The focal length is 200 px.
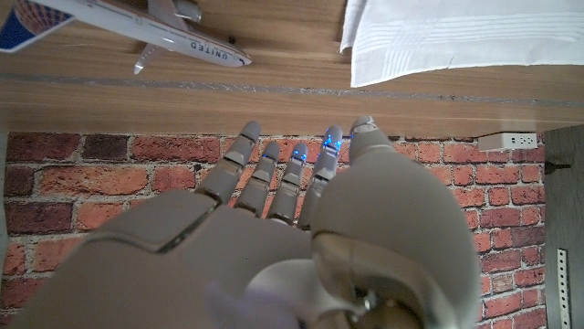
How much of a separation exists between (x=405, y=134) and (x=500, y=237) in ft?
1.661

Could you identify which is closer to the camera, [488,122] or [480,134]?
[488,122]

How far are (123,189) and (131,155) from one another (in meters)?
0.072

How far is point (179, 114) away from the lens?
0.358 metres

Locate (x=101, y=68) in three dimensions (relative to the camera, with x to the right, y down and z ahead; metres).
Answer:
(-0.204, -0.101, 0.214)

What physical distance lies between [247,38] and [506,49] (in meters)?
0.258

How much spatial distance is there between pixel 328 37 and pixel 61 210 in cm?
60.5

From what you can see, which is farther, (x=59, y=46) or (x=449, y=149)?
(x=449, y=149)

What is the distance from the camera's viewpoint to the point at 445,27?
17.4cm

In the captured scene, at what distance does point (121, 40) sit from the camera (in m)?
0.177

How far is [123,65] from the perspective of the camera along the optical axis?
211 millimetres

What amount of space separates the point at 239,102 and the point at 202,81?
72mm

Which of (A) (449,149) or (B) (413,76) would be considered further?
(A) (449,149)

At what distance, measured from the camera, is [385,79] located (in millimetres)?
222

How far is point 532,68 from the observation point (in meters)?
0.250

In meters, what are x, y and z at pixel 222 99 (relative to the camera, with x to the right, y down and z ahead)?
(-0.109, -0.099, 0.300)

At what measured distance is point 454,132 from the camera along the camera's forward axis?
1.945 feet

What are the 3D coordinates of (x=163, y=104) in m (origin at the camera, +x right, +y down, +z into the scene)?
(-0.203, -0.095, 0.312)

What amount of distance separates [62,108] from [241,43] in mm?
332

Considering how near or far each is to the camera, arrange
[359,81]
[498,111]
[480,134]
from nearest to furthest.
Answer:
[359,81], [498,111], [480,134]

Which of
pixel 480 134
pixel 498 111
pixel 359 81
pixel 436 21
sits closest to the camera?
pixel 436 21

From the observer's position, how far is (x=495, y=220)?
0.698 meters

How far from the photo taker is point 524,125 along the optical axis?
538 millimetres
